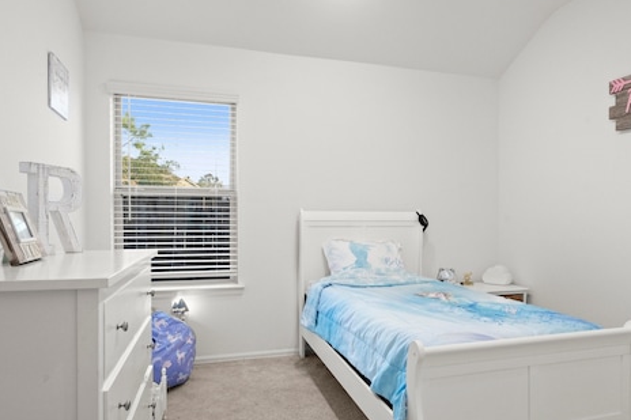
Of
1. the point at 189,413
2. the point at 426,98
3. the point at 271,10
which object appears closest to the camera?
the point at 189,413

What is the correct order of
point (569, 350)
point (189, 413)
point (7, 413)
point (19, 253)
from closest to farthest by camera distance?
point (7, 413)
point (19, 253)
point (569, 350)
point (189, 413)

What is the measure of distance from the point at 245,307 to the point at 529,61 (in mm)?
3092

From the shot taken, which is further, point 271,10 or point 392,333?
point 271,10

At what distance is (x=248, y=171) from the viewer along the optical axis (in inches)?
140

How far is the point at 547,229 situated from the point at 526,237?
0.25 m

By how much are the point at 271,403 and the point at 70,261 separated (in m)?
1.56

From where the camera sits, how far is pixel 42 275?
1.17 metres

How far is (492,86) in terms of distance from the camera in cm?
416

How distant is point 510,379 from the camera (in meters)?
1.66

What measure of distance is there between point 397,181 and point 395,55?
1.05m

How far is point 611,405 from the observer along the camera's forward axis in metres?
1.78

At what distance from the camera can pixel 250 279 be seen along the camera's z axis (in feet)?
11.6

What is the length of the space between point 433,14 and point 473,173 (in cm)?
143

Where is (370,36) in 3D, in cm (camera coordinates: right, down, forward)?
(44, -136, 358)

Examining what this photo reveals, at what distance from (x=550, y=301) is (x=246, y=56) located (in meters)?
3.06

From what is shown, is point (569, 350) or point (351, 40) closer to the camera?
point (569, 350)

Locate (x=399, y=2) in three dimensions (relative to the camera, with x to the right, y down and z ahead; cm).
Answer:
(62, -152, 333)

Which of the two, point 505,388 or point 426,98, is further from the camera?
point 426,98

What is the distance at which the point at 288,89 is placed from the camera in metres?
3.66

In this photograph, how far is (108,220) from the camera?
333 centimetres

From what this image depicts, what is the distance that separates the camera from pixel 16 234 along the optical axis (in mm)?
1459

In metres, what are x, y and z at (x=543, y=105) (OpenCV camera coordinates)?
(1.86, -0.85, 3.62)
